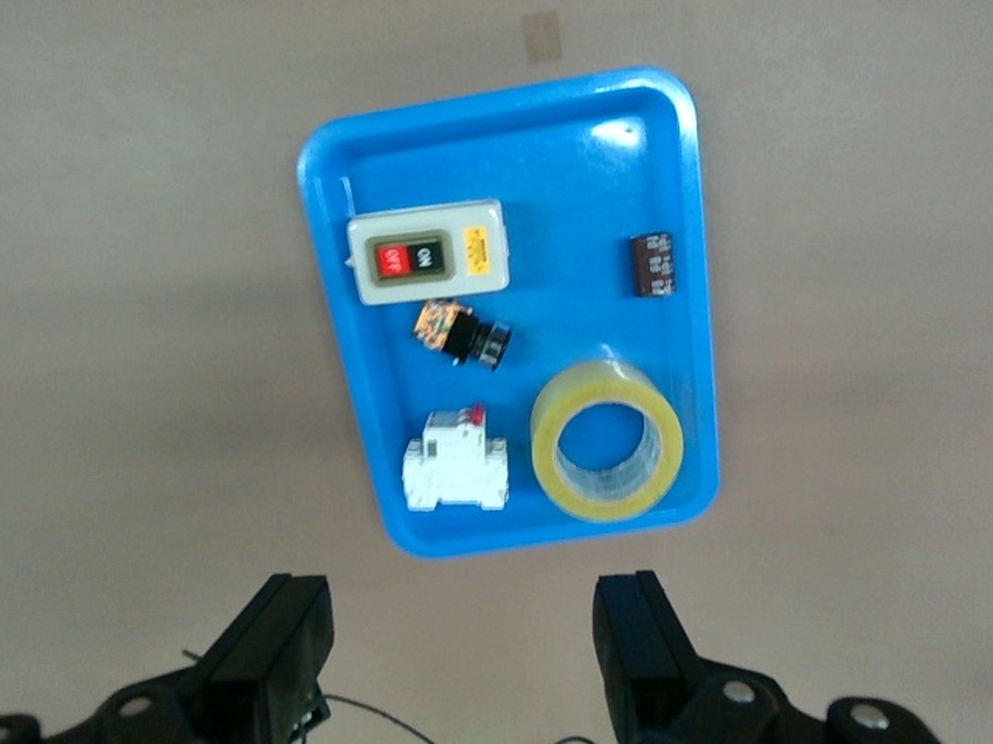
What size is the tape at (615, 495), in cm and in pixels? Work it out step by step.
Physical span ~ 12.0 cm
Edge pixels: (607, 360), (607, 520)
Span in pixels = 520 - 360 = 160 px
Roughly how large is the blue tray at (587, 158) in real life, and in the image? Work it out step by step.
Physical span ~ 33.3 cm
Edge pixels: (488, 93), (556, 539)
Span in pixels = sqrt((556 - 488)**2 + (539 - 93)**2) = 451 px
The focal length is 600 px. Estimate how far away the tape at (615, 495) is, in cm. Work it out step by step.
Depth = focal length * physical span / span in pixels = 600 * 12.0 / 160 = 45.0 cm
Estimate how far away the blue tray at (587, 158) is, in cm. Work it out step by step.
Depth = focal length * physical span / span in pixels = 600 * 33.3 / 451 = 44.3 cm
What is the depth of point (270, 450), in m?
0.486
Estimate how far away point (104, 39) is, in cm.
39.3
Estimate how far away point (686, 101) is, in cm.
38.2
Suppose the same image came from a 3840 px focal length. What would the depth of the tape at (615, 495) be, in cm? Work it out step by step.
Depth = focal length * physical span / span in pixels = 3840 * 12.0 / 160 = 288.0 cm
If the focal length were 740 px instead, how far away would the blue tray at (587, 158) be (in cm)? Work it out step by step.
Depth = focal length * physical span / span in pixels = 740 * 33.3 / 451 = 54.6 cm
